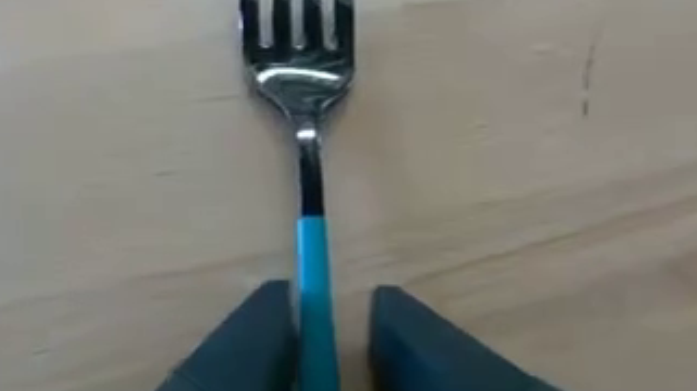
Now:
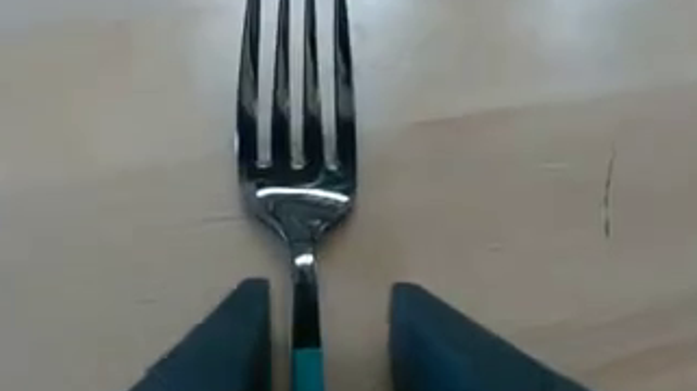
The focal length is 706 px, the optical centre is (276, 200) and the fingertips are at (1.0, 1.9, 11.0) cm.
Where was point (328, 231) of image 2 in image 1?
[330, 108]
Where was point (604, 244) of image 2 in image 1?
[583, 122]
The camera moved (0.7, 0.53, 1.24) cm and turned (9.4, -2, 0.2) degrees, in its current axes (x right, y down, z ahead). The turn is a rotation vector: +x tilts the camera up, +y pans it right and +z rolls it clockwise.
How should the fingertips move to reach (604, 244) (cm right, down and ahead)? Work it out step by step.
In image 1: (583, 122)
Lens distortion: small
Corrected for the turn = (583, 122) rotated by (-9.4, 2, -0.2) degrees = (611, 237)
Shift in x = 611 − 604 = 7 px, too small to triangulate
Estimated depth ≈ 12.9 cm
Right of the camera = (x − centre x) × depth ÷ focal length = (604 − 276) × 12.9 ÷ 706 = 6.0 cm
Down from the camera = (y − centre y) × depth ÷ focal length = (244 − 200) × 12.9 ÷ 706 = 0.8 cm
From the fingertips = (right, down, depth) − fingertips = (6.0, 0.8, 12.9) − (1.0, 1.9, 11.0) = (5.0, -1.1, 1.9) cm
Is that point where the fingertips would close? no
